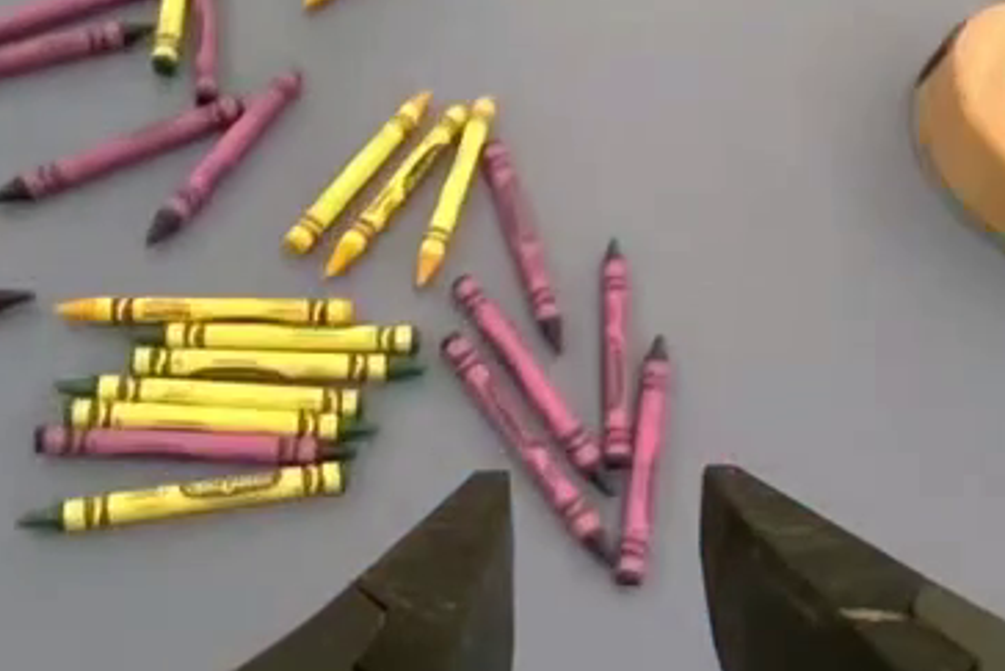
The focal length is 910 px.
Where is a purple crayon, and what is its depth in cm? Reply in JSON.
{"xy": [266, 103], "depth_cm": 32.9}
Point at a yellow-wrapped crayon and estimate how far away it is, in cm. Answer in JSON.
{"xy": [296, 481], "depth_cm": 27.0}
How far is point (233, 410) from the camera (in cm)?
27.5
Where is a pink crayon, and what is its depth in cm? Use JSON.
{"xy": [556, 484], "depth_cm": 28.8}
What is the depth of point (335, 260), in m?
0.309
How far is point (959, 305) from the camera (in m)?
0.371
